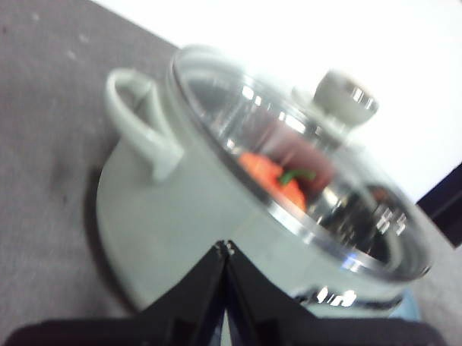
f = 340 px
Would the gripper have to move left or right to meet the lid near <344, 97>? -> right
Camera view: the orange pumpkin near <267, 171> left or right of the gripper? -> right
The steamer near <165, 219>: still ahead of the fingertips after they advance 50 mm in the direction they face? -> yep
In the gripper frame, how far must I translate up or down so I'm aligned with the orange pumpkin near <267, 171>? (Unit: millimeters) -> down 32 mm
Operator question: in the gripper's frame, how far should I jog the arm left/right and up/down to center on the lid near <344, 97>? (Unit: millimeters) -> right 82 mm and up 44 mm
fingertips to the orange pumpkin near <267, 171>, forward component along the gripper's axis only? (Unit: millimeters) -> 193 mm
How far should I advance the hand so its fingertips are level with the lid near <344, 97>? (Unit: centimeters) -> 12.6 cm
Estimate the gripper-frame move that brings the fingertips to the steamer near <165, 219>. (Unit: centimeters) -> left 3.6 cm, down 2.3 cm and forward 7.3 cm
